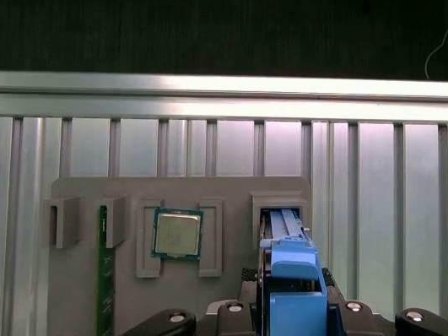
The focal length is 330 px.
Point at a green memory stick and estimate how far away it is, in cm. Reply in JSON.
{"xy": [105, 269], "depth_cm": 24.5}
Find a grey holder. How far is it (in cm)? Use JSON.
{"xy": [227, 193], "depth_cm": 26.9}
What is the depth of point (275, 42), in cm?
110.6
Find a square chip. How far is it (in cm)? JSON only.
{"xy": [176, 233], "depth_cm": 25.3}
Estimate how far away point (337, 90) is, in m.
0.284
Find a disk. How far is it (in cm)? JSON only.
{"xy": [289, 269], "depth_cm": 12.5}
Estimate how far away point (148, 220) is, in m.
0.256
